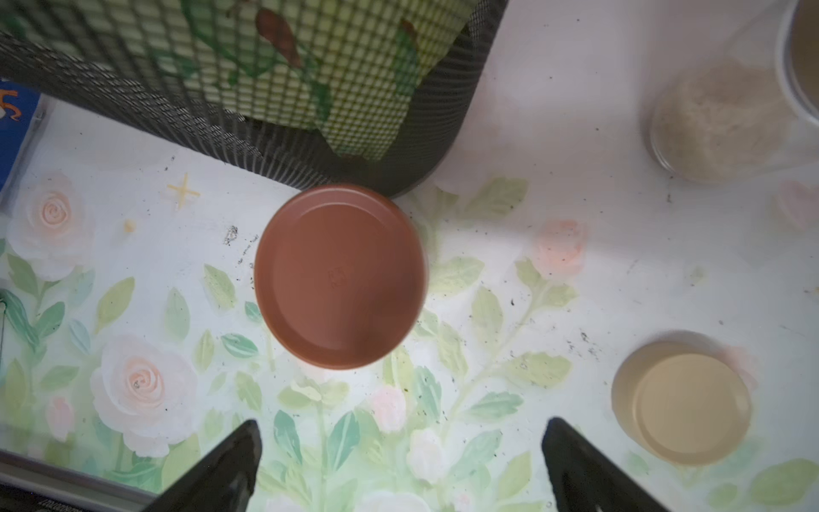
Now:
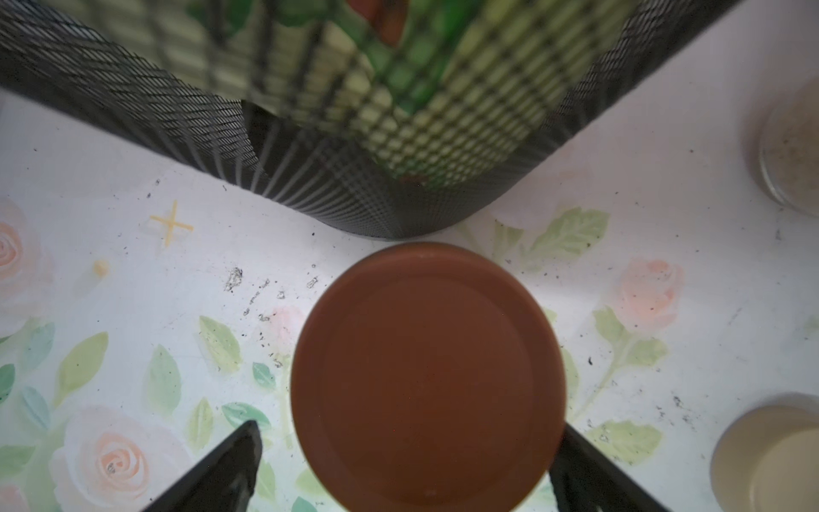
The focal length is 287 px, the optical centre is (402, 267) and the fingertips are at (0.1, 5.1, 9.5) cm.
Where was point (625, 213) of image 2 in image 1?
[541, 180]
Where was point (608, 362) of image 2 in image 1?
[527, 303]
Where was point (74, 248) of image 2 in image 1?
[110, 211]
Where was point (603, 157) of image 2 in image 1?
[523, 135]
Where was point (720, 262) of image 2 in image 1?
[620, 221]
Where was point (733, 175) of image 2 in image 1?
[631, 149]
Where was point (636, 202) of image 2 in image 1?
[551, 172]
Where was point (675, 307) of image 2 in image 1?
[582, 259]
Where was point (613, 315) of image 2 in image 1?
[531, 264]
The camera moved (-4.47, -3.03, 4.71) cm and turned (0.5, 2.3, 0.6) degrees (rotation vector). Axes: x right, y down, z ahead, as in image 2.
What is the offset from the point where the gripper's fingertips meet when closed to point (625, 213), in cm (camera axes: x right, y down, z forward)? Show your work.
In image 1: (541, 180)
Lens distortion: small
Without the rotation = (541, 180) rotated by (-0.5, -2.3, -0.6) degrees = (526, 183)
Shift in x = 526 - 625 = -99 px
Pixels from centre = 526 - 402 = 124 px
Depth = (focal length * move right - pixels from centre * move ahead) / shift = (287 * (-4.47) - 124 * 4.71) / (-99) = (-1282.89 - 584.04) / (-99) = -1866.93 / (-99) = 18.9 cm
Right of the camera ≈ 14.7 cm
Down from the camera ≈ -3.3 cm
From the fingertips = (right, down, depth) - fingertips = (14.7, -3.3, 18.9) - (0.1, 5.1, 9.5) = (14.6, -8.4, 9.4) cm
Between the fingers? no
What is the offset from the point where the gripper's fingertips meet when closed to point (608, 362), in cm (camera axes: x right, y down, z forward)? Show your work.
In image 1: (527, 303)
Lens distortion: small
Without the rotation = (527, 303) rotated by (-0.5, -2.3, -0.6) degrees = (514, 304)
Shift in x = 514 - 608 = -94 px
Pixels from centre = 514 - 402 = 112 px
Depth = (focal length * move right - pixels from centre * move ahead) / shift = (287 * (-4.47) - 112 * 4.71) / (-94) = (-1282.89 - 527.52) / (-94) = -1810.41 / (-94) = 19.3 cm
Right of the camera ≈ 13.9 cm
Down from the camera ≈ 5.9 cm
From the fingertips = (right, down, depth) - fingertips = (13.9, 5.9, 19.3) - (0.1, 5.1, 9.5) = (13.8, 0.8, 9.8) cm
Between the fingers? no
